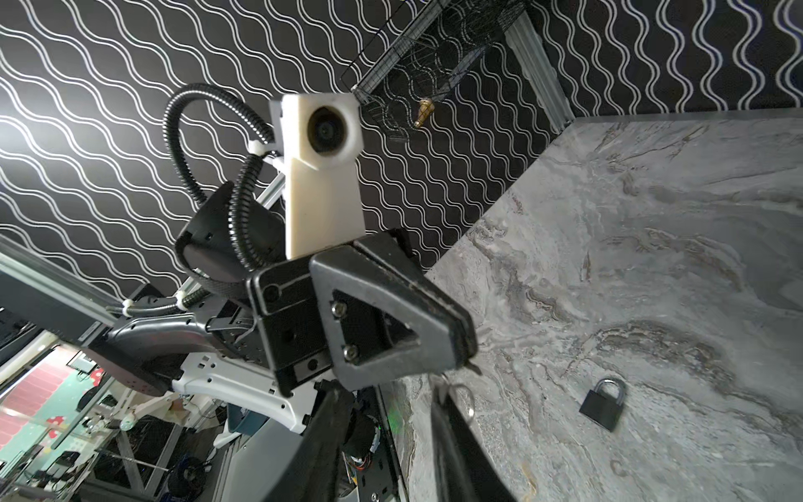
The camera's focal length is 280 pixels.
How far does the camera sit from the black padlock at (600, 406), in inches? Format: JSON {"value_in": 12}
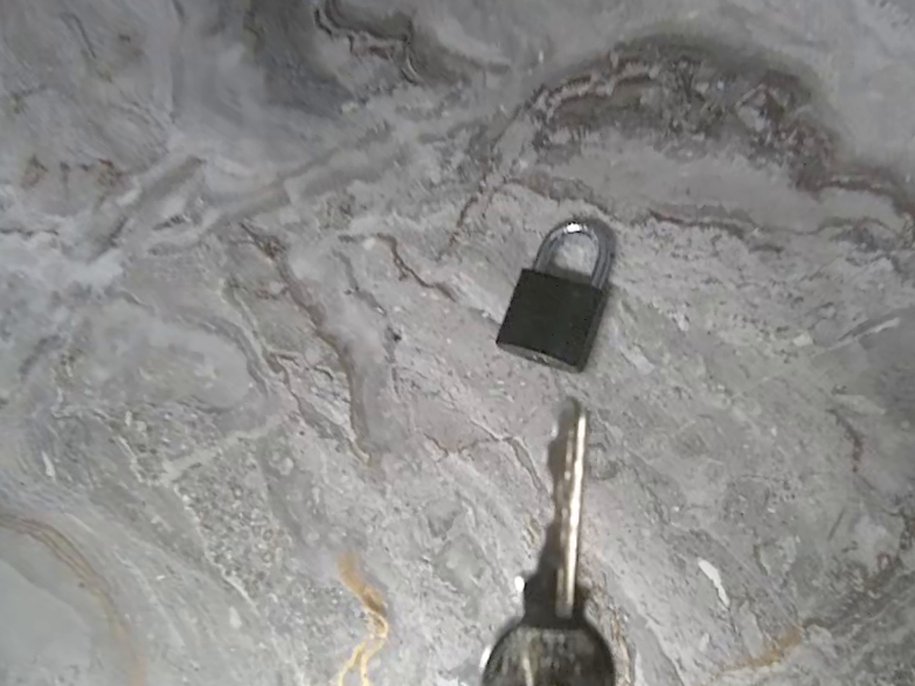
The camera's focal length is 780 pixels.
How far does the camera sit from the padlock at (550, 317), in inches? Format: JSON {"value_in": 11}
